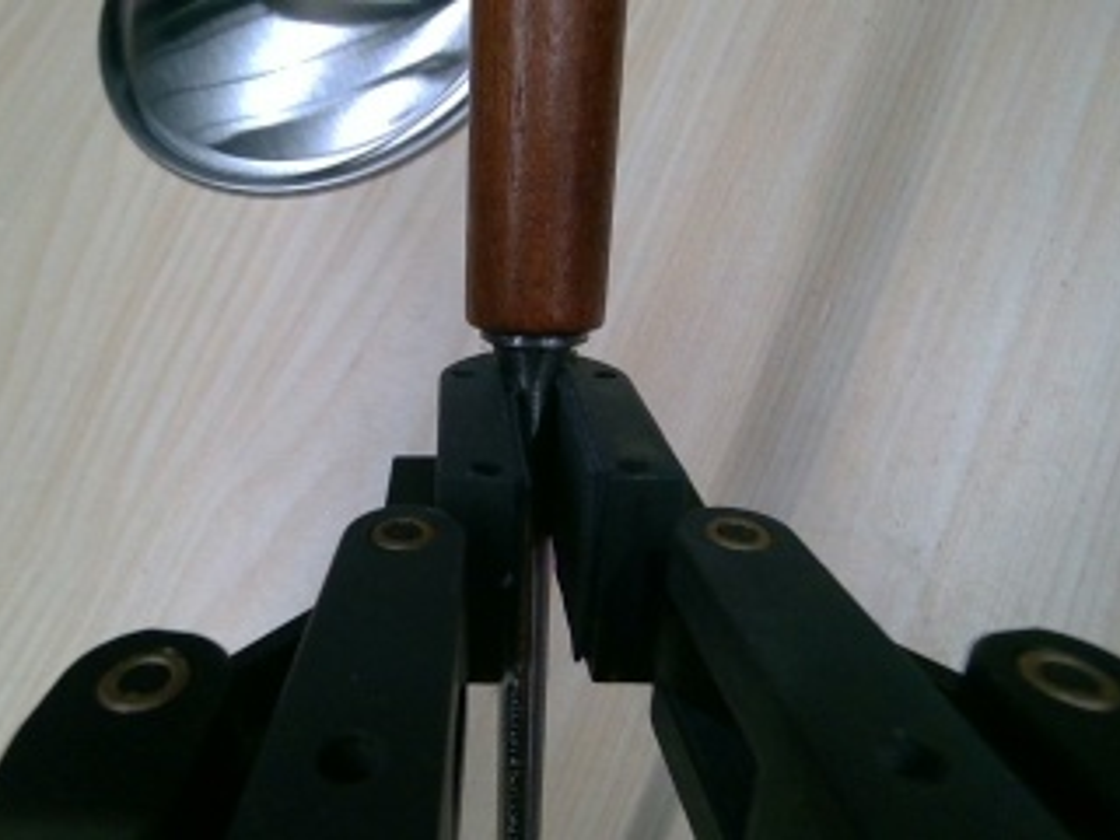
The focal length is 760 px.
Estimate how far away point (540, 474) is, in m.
0.101
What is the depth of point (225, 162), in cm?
22.7
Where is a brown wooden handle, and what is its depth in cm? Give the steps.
Location: (544, 43)
Edges: (469, 165), (612, 169)
Size in pixels = sqrt((612 - 469)^2 + (169 - 165)^2) = 143 px
Physical size: about 1.8 cm
Depth = focal length * physical size / size in pixels = 760 * 1.8 / 143 = 9.6 cm
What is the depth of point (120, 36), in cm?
24.5
